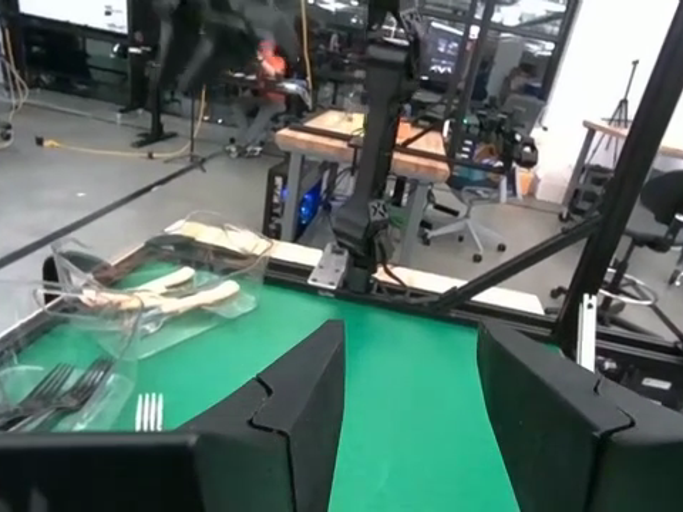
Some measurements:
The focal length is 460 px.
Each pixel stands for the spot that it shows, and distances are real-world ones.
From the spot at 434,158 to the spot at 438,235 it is 4.4 feet.
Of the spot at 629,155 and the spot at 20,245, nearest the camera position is the spot at 629,155.
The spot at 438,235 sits 11.0 feet from the camera.
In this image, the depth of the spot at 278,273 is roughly 2.7 feet.
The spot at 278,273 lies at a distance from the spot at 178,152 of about 12.1 feet.
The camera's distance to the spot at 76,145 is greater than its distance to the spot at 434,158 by 5.8 feet.
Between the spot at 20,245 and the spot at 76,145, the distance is 5.8 feet.
